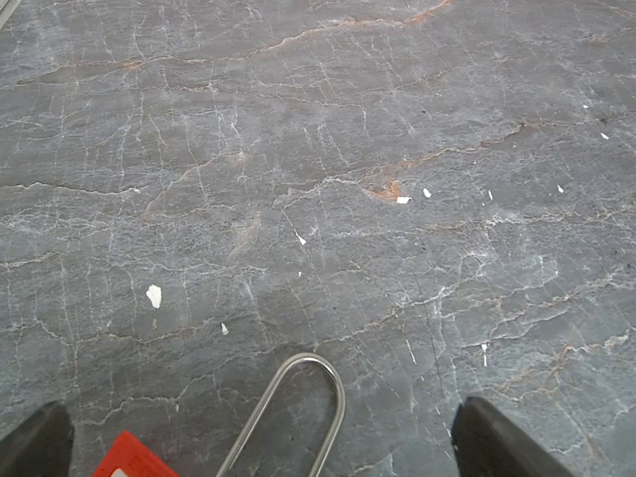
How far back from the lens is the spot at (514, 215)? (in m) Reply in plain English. The spot at (514, 215) has a depth from the camera of 0.22 m.
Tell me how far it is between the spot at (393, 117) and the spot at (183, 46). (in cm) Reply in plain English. The spot at (393, 117) and the spot at (183, 46) are 15 cm apart.
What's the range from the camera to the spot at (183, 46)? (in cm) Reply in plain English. Measured from the camera, the spot at (183, 46) is 26 cm away.
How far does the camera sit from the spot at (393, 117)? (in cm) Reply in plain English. The spot at (393, 117) appears at a camera distance of 25 cm.
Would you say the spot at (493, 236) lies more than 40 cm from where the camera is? nope
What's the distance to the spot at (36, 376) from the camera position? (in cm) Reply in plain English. From the viewpoint of this photo, the spot at (36, 376) is 15 cm away.
